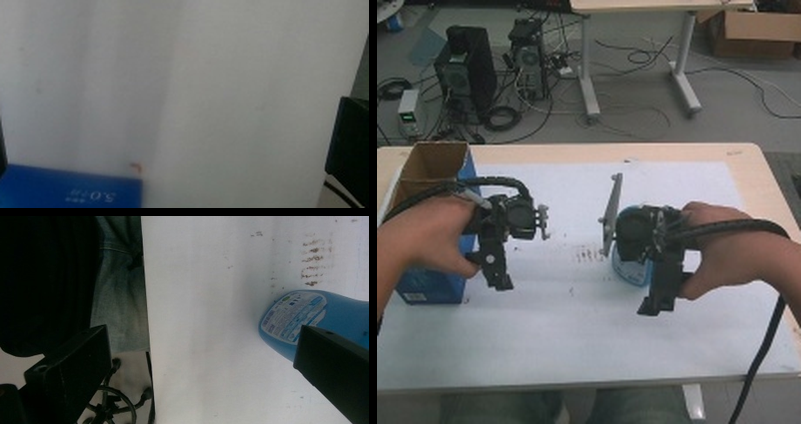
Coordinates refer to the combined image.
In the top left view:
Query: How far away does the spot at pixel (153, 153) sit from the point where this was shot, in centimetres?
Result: 25.2 cm
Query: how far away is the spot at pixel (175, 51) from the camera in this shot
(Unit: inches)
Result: 9.0 in
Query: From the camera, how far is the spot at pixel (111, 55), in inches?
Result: 8.8 in
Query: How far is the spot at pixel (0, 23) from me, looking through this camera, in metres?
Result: 0.207 m
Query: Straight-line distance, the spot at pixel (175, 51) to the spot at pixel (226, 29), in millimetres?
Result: 37 mm
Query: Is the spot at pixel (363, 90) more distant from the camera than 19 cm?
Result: yes
